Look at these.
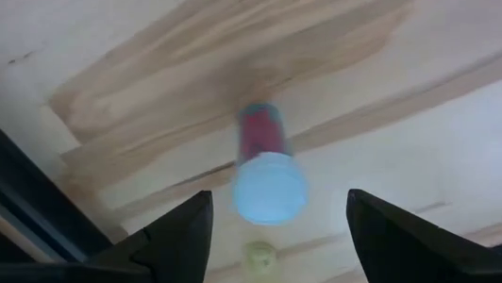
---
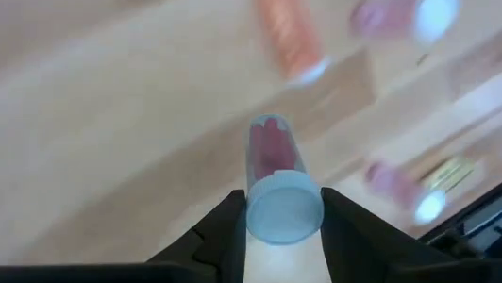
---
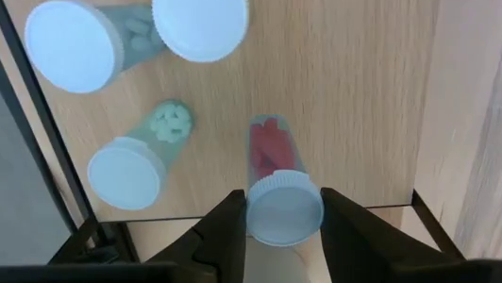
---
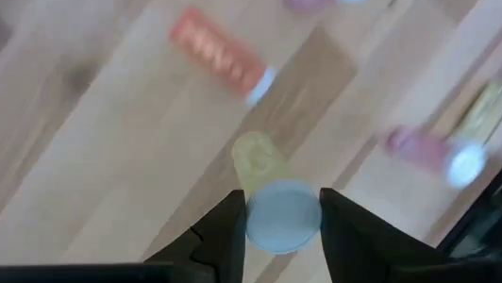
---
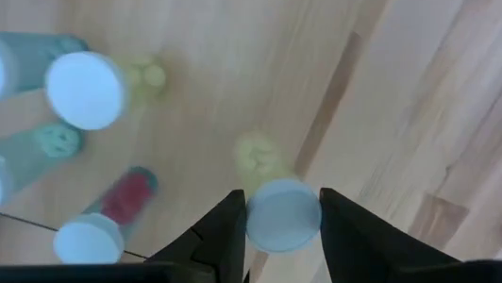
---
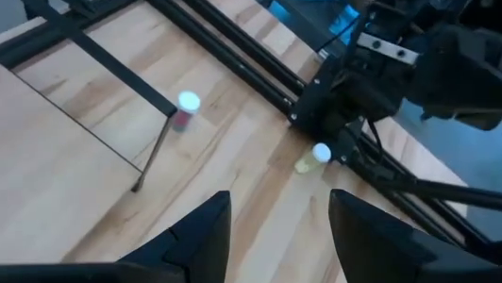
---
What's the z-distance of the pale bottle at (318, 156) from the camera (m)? 0.425
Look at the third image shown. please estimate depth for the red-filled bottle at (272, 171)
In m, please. 0.111
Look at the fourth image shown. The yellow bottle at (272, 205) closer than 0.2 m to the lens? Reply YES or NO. YES
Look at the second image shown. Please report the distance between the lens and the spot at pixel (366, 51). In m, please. 0.235
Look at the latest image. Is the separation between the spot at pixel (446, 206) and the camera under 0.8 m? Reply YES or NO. YES
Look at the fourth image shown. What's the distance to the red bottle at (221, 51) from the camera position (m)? 0.193
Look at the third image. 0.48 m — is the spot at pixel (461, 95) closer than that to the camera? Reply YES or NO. YES
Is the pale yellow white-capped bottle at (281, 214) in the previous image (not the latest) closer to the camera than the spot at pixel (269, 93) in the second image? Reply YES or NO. YES
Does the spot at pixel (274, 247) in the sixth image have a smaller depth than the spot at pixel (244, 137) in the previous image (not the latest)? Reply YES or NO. NO
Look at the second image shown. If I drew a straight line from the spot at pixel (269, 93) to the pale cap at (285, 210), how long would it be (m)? 0.136
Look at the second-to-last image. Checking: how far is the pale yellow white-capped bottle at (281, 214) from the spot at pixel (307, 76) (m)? 0.087
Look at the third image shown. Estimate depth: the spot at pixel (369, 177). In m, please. 0.171
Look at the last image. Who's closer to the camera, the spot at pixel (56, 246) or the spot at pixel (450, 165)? spot at pixel (56, 246)
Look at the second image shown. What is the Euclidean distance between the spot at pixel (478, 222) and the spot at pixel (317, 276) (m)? 0.217
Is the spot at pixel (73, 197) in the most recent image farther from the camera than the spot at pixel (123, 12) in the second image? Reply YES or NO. YES
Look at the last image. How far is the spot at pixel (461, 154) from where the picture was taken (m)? 2.124
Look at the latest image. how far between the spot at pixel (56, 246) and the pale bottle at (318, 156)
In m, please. 0.318
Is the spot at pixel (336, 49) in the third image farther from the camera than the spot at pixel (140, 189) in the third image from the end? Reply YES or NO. NO
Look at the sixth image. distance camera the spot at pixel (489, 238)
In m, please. 0.520
